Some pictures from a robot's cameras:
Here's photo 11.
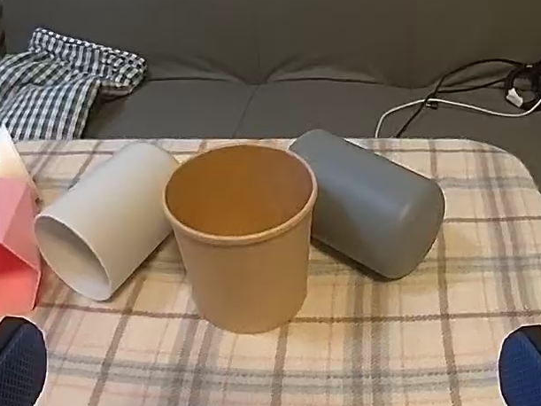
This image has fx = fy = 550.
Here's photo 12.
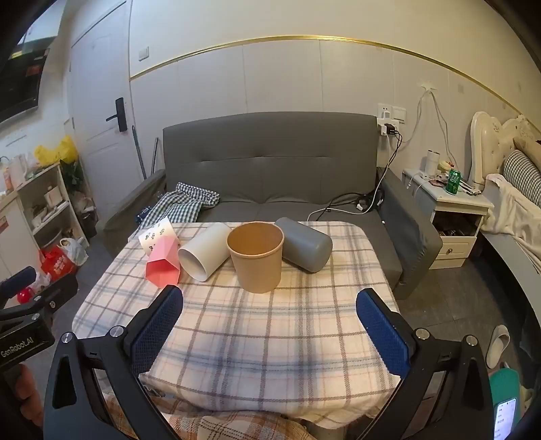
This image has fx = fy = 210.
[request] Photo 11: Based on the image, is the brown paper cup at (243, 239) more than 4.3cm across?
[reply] Yes
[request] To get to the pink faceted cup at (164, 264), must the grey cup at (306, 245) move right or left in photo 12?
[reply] Left
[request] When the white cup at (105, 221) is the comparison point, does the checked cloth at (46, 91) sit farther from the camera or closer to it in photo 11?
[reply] Farther
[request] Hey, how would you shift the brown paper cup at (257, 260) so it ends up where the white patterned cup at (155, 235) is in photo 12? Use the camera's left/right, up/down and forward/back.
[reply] Left 22.2cm, up 2.8cm, forward 11.1cm
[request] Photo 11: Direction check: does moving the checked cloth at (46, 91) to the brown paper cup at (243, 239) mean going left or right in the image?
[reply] Right
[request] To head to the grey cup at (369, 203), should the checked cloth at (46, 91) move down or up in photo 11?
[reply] Down
